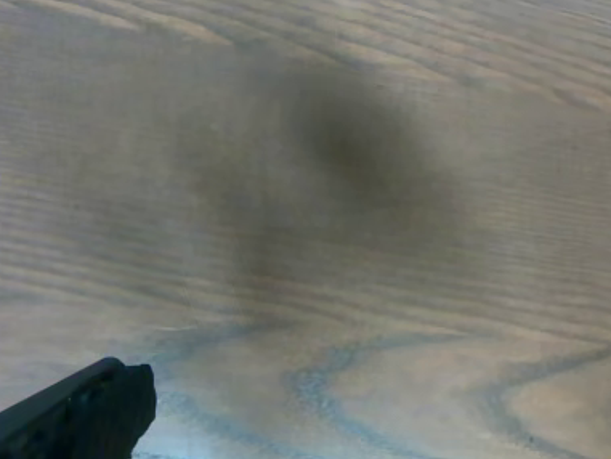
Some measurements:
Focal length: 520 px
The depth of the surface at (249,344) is 31.2 centimeters.
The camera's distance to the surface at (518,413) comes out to 30.7 centimeters.
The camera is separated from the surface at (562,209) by 34.5 centimeters.
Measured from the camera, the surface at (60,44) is 35.9 centimeters away.
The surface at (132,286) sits 31.8 centimeters from the camera.
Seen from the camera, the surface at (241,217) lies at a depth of 33.3 centimeters.
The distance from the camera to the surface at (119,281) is 31.9 centimeters.
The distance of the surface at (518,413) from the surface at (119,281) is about 24.9 centimeters.
